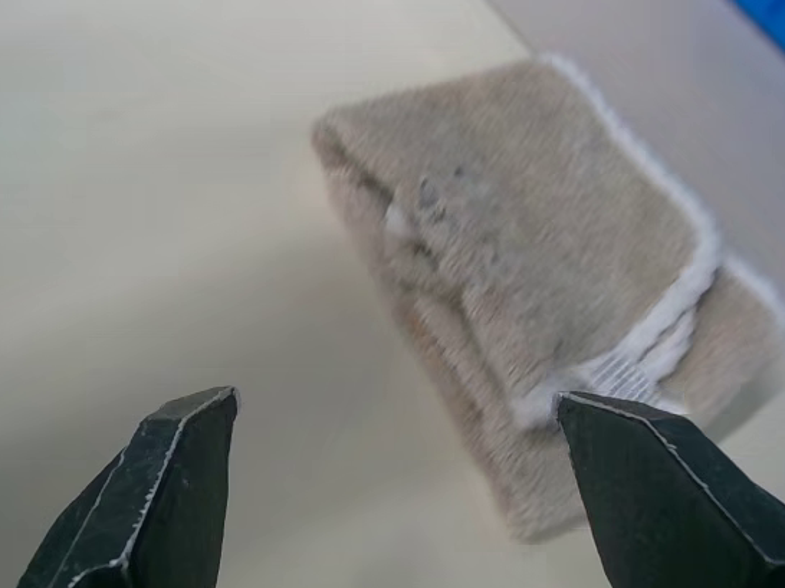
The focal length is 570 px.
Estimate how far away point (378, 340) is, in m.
0.194
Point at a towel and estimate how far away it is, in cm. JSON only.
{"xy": [542, 262], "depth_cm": 19.1}
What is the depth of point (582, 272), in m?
0.193
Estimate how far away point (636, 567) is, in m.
0.077
